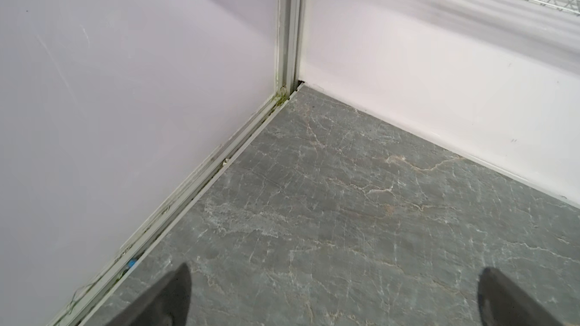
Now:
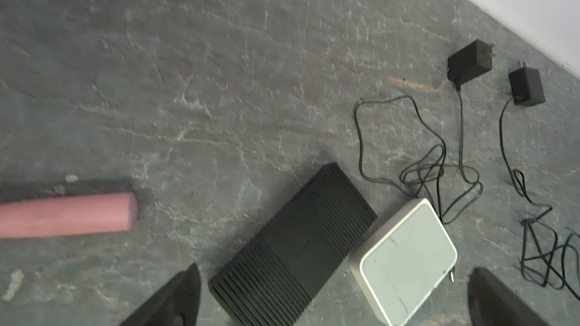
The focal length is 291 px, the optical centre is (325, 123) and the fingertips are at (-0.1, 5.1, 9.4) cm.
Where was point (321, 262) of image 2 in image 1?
out of view
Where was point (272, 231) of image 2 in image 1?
out of view
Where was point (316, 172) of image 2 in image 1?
out of view
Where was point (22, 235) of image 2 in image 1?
out of view
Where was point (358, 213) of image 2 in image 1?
out of view
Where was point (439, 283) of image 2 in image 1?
out of view
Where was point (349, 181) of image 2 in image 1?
out of view
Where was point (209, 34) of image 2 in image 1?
[350, 270]
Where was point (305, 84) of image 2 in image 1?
[440, 324]
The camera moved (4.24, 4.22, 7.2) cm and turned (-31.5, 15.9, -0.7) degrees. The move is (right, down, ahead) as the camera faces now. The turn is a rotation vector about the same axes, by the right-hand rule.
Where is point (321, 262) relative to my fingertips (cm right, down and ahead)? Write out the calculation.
Match in image 1: out of view, so can't triangulate
Depth ≈ 25.1 cm
Right of the camera ≈ -0.4 cm
Down from the camera ≈ 11.3 cm
Offset = (right, down, depth) - fingertips = (-0.4, 11.3, 25.1) - (-0.1, 5.1, 9.4) = (-0.3, 6.2, 15.7) cm
Between the fingers? no
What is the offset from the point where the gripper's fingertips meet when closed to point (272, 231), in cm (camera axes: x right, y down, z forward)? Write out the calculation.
Match in image 1: out of view, so can't triangulate
Depth ≈ 24.2 cm
Right of the camera ≈ -4.5 cm
Down from the camera ≈ 8.4 cm
Offset = (right, down, depth) - fingertips = (-4.5, 8.4, 24.2) - (-0.1, 5.1, 9.4) = (-4.4, 3.3, 14.8) cm
Between the fingers? no
